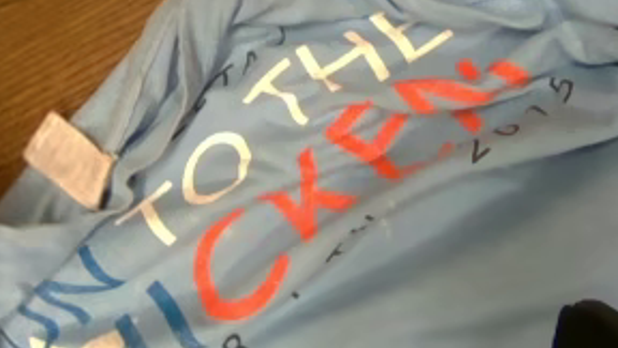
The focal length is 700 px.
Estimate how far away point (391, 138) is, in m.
0.301
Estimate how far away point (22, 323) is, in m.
0.330
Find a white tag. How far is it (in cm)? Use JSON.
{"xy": [63, 155], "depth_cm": 33.5}
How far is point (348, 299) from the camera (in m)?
0.300
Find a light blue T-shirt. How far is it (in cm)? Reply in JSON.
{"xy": [531, 102], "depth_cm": 29.1}
